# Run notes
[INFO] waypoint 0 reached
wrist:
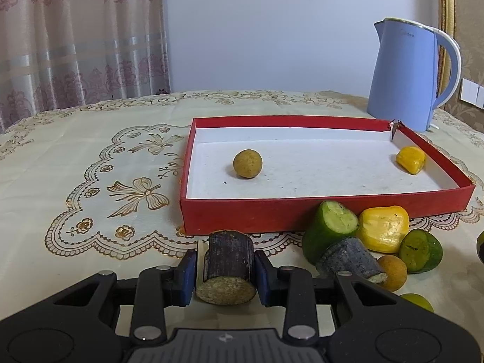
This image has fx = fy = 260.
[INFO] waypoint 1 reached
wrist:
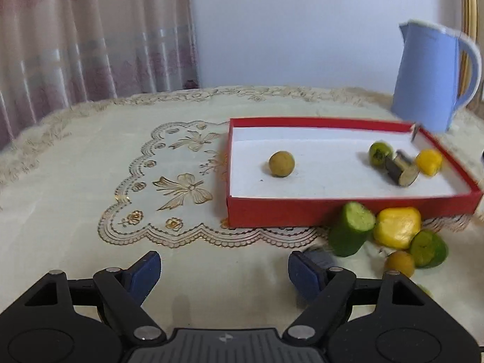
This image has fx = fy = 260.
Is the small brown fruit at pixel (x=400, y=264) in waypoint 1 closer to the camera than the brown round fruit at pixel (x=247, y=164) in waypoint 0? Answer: yes
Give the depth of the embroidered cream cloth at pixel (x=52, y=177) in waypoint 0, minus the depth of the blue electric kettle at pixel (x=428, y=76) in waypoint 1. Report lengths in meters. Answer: -0.090
